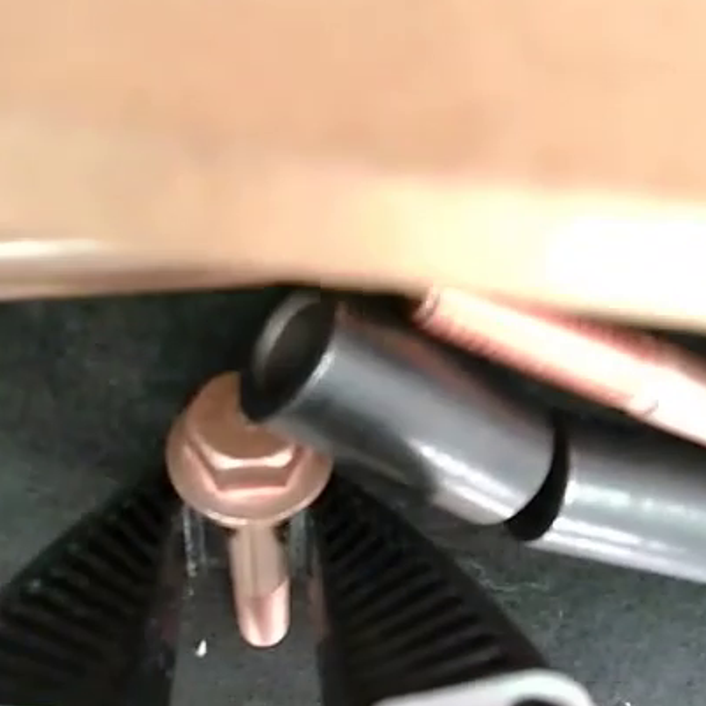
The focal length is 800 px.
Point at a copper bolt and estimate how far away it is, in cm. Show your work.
Position in the image: (236, 472)
Edge pixels: (218, 523), (330, 472)
Span in pixels = √((330 − 218)² + (523 − 472)²) = 123 px
Real span ≈ 1.5 cm
Depth = focal length × real span ÷ span in pixels = 800 × 1.5 ÷ 123 = 9.8 cm
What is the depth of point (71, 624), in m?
0.09
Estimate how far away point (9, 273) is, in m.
0.08
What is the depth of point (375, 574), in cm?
9.7
